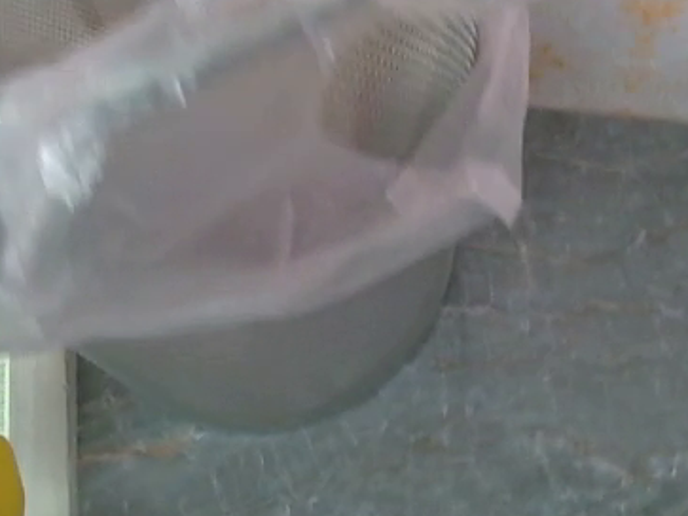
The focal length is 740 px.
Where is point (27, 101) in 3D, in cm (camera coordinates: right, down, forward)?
(-5.3, -2.6, 12.5)

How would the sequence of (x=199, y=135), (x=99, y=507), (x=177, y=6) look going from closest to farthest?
(x=177, y=6)
(x=199, y=135)
(x=99, y=507)

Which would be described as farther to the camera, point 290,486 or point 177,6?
point 290,486

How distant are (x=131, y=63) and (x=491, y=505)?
11.75 inches

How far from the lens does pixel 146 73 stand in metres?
0.122

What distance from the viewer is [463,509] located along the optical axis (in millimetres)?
358

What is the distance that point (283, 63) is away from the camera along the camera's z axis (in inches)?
5.24

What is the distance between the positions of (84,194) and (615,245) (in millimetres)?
343

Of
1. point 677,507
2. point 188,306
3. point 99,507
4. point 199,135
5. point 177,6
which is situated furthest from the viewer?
point 99,507

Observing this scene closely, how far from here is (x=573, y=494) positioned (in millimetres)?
354

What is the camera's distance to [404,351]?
14.75 inches

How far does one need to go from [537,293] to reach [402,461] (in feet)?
0.382

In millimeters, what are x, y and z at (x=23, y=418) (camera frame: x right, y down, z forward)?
(-148, 73, 358)

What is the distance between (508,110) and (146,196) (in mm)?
118

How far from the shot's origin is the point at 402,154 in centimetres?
20.2

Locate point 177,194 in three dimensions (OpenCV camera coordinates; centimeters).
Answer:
(-3.3, -1.3, 14.8)

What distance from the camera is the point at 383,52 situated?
0.519ft

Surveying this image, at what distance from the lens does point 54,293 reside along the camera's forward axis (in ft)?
0.504

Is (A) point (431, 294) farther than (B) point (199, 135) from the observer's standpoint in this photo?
Yes

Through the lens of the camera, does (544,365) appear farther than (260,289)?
Yes

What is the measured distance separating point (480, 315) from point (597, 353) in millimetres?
64

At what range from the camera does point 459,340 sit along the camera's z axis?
0.399 metres

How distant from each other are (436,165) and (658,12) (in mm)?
258
